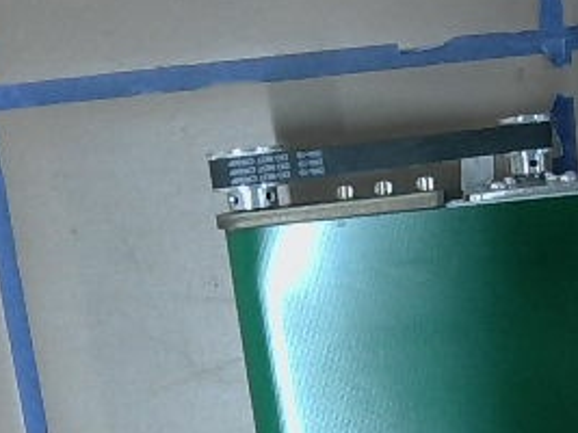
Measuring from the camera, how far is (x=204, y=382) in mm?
441

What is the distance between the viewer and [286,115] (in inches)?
16.64

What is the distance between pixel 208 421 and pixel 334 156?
149mm

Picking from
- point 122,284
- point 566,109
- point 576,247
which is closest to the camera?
point 576,247

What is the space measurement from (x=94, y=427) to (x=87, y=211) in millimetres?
96

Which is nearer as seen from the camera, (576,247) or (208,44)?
(576,247)

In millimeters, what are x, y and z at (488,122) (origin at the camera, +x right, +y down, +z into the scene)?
(81, -39, 408)

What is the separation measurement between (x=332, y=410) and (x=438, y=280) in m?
0.062

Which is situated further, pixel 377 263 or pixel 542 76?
pixel 542 76

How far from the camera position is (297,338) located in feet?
1.179

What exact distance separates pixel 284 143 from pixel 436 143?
84 mm

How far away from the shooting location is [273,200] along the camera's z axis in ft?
1.177

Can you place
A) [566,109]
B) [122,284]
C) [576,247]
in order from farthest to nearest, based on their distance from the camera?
[122,284]
[566,109]
[576,247]

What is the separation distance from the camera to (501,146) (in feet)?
1.193

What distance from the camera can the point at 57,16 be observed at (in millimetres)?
436

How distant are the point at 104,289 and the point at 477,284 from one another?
175mm

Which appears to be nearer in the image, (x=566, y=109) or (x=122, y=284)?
(x=566, y=109)

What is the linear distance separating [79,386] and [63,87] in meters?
0.128

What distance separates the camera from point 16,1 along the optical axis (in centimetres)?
43.8

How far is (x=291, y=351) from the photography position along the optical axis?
14.19 inches

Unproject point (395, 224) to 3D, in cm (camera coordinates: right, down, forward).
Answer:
(3.7, 0.2, 34.8)

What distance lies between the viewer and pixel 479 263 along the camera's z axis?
34.4 cm

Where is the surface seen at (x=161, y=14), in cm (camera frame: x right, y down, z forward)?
(-5.0, -8.1, 42.8)
